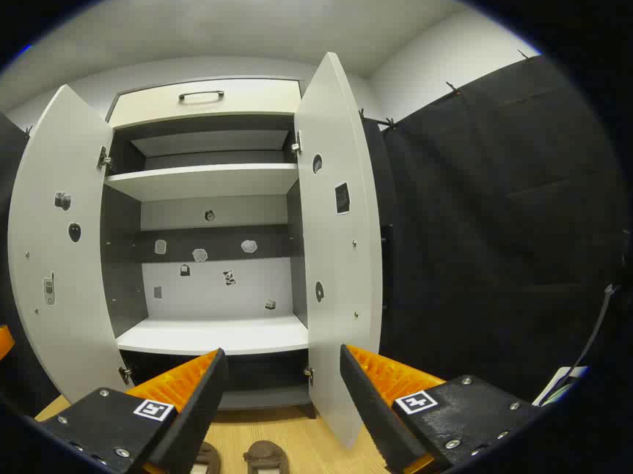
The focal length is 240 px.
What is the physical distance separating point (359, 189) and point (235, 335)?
50.7cm

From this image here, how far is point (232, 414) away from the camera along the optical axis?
0.451m

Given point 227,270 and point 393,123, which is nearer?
point 227,270

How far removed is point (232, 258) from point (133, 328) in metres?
0.420

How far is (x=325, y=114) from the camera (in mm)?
348

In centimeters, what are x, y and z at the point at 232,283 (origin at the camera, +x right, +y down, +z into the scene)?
(-27.4, 17.7, 71.9)

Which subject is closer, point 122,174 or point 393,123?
point 122,174

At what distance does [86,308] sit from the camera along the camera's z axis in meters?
0.265

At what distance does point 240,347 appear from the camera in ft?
1.504

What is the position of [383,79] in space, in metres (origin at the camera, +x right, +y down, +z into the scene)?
(0.684, -1.587, 1.589)

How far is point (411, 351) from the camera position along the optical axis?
3.128ft

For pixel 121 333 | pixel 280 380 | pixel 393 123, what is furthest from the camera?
pixel 393 123

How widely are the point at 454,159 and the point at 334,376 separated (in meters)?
0.997

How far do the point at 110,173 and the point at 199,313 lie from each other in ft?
1.868

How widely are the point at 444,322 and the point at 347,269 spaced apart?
0.833 meters

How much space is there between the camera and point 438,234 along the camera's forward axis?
930mm

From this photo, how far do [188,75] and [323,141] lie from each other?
5.410 ft

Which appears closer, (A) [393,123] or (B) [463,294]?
(B) [463,294]

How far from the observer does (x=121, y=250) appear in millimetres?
477

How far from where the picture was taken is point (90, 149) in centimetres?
27.9

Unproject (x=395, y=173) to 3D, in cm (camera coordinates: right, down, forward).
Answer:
(41.9, -36.7, 112.2)

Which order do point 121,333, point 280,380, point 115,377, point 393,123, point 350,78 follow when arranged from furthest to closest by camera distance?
1. point 350,78
2. point 393,123
3. point 280,380
4. point 121,333
5. point 115,377

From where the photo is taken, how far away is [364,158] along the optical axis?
26.8 centimetres
